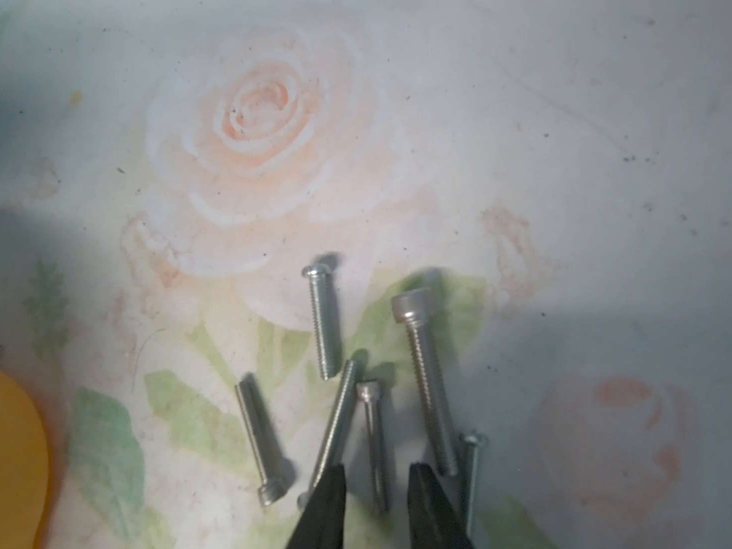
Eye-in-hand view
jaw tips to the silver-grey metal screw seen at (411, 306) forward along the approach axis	26 mm.
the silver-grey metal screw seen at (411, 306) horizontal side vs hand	Right.
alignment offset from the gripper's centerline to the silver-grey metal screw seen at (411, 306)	12 mm right, 38 mm up.
